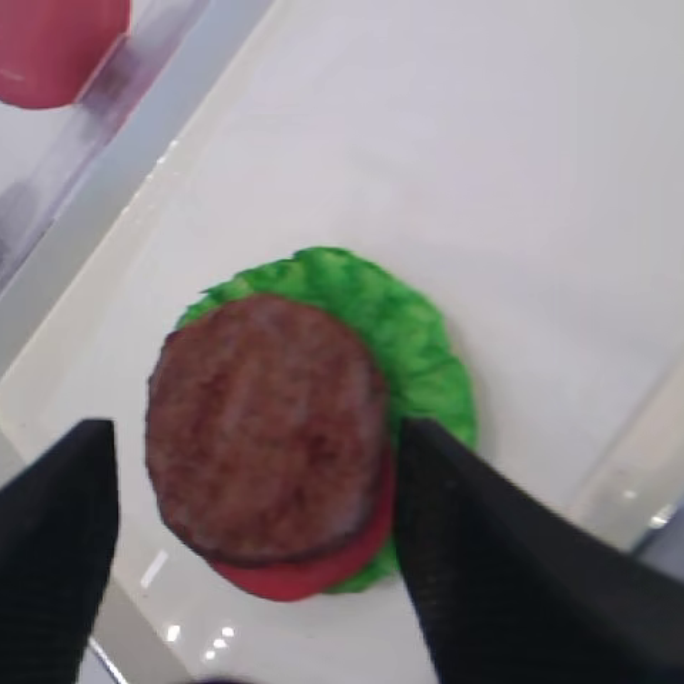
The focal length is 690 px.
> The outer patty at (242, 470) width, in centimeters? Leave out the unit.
8.5
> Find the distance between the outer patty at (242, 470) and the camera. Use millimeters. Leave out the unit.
232
